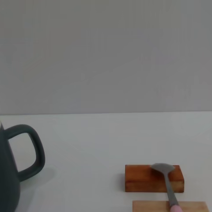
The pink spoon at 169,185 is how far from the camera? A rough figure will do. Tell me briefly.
Roughly 27 centimetres from the viewpoint.

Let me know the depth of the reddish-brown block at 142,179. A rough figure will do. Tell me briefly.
Approximately 28 centimetres.

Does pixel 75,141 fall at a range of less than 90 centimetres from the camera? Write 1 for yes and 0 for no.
1

